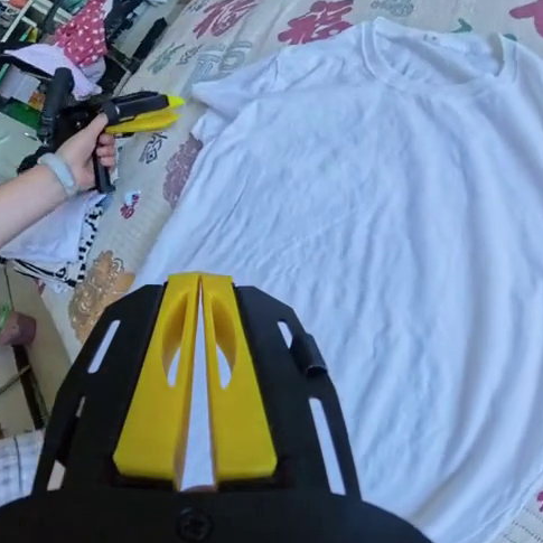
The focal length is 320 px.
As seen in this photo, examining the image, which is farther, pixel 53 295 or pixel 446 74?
pixel 53 295

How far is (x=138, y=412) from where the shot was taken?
63 mm

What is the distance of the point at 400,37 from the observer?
1.117 feet

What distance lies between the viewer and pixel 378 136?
0.325 m

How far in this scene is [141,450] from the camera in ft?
0.183

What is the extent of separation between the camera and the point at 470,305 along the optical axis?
0.245 metres

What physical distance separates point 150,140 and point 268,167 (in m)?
0.305

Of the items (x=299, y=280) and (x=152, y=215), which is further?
(x=152, y=215)

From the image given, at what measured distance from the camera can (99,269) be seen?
1.754 feet

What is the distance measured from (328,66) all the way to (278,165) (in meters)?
0.165

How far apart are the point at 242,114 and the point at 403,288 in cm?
33.7

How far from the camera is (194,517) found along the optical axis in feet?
0.142

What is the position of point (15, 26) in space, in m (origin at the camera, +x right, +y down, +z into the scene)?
(-1.476, -1.592, 1.173)

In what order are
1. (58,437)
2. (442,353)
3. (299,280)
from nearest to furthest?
(58,437), (442,353), (299,280)

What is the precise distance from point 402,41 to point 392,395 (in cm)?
40.9

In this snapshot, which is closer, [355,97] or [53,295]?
[355,97]

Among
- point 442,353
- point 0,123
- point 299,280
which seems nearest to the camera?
point 442,353

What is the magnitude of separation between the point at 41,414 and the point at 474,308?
1.964 metres

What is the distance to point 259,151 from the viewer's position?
1.334ft

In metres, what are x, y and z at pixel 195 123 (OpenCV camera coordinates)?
(-0.121, -0.254, 0.496)

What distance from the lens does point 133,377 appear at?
0.232 ft

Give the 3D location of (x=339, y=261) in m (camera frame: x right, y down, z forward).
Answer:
(0.068, -0.010, 0.312)

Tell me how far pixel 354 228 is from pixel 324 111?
0.166m
